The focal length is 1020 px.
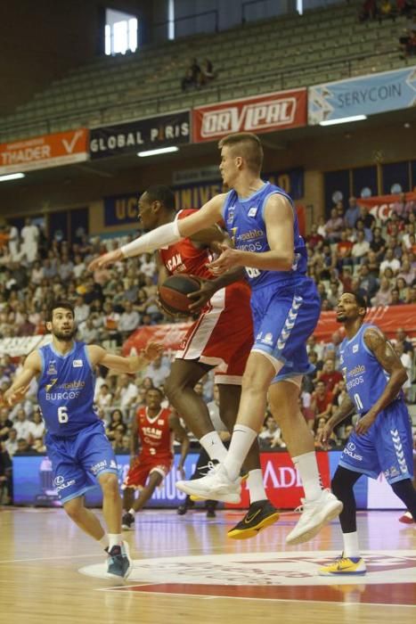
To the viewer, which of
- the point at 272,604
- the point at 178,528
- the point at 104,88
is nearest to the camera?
the point at 272,604

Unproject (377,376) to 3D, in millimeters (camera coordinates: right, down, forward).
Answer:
(1361, 519, 8219)

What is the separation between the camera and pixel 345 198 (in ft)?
86.1

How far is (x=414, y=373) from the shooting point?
52.9 feet

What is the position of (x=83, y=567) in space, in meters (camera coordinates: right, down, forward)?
(-1.03, 2.10, 8.43)

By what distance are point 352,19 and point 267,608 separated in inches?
863

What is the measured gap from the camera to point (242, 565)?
26.5 ft

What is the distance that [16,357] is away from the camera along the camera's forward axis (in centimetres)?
2278

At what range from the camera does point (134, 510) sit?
1355 cm

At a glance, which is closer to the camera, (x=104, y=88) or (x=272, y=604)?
(x=272, y=604)

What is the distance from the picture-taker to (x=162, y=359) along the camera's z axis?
19.7 m

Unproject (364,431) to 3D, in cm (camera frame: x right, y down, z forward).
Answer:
(120, 92, 783)

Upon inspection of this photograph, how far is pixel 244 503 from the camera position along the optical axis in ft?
52.1

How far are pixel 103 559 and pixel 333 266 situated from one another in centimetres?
1185

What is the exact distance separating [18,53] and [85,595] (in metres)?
27.8

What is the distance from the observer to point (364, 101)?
21781mm

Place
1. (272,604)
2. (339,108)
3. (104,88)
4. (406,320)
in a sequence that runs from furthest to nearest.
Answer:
(104,88) → (339,108) → (406,320) → (272,604)

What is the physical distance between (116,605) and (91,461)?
2.02m

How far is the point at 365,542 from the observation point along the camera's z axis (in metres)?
10.3

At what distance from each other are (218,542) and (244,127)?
14.3m

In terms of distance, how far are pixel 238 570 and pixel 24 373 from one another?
220cm

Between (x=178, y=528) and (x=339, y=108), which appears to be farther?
(x=339, y=108)
